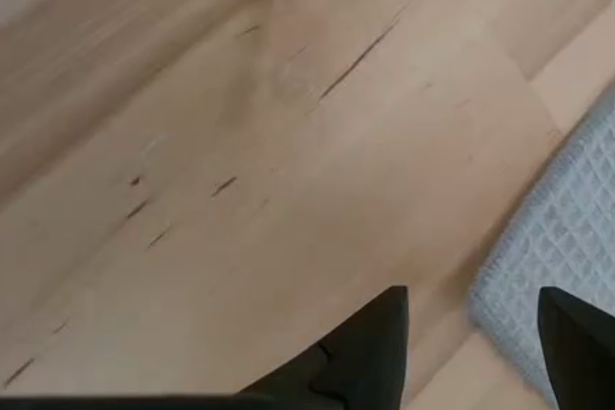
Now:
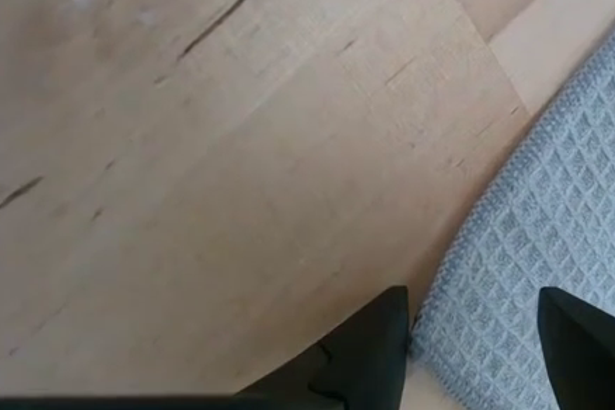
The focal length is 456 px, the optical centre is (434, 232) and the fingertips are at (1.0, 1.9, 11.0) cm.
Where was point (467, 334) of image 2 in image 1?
[516, 304]
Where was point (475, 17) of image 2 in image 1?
[520, 62]
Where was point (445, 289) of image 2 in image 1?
[498, 263]
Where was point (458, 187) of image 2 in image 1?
[509, 186]
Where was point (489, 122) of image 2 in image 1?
[531, 140]
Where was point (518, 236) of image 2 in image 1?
[558, 226]
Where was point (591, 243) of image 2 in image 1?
out of view
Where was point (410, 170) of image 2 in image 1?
[471, 174]
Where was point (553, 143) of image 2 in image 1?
[585, 153]
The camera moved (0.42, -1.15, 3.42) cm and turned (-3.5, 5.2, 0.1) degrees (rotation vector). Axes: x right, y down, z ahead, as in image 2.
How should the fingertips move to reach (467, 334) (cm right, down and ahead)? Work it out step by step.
Match in image 1: (516, 304)
Lens distortion: small
Corrected for the turn = (516, 304) rotated by (3.5, -5.2, -0.1) degrees = (473, 275)
Parallax in y = 275 − 334 = -59 px
Pixels from centre = 275 − 232 = 43 px
Depth = (focal length × move down − pixels from centre × move ahead) / parallax = (456 × (-1.15) − 43 × 3.42) / (-59) = (-524.4 − 147.06) / (-59) = -671.46 / (-59) = 11.4 cm
Right of the camera = (x − centre x) × depth / focal length = (467 − 434) × 11.4 / 456 = 0.8 cm
Down from the camera = (y − centre y) × depth / focal length = (334 − 232) × 11.4 / 456 = 2.5 cm
From the fingertips = (right, down, depth) − fingertips = (0.8, 2.5, 11.4) − (1.0, 1.9, 11.0) = (-0.2, 0.6, 0.4) cm
Would the fingertips close on that exact spot? yes
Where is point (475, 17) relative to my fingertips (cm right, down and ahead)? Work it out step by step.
Match in image 1: (520, 62)
Lens distortion: small
Corrected for the turn = (520, 62) rotated by (3.5, -5.2, -0.1) degrees = (479, 32)
Parallax in y = 32 − 17 = 15 px
Pixels from centre = 32 − 232 = -200 px
Depth = (focal length × move down − pixels from centre × move ahead) / parallax = (456 × (-1.15) − (-200) × 3.42) / 15 = (-524.4 − (-684)) / 15 = 159.6 / 15 = 10.6 cm
Right of the camera = (x − centre x) × depth / focal length = (475 − 434) × 10.6 / 456 = 1.0 cm
Down from the camera = (y − centre y) × depth / focal length = (17 − 232) × 10.6 / 456 = -5.0 cm
From the fingertips = (right, down, depth) − fingertips = (1.0, -5.0, 10.6) − (1.0, 1.9, 11.0) = (0.0, -6.9, -0.4) cm
Would the fingertips close on that exact spot? no
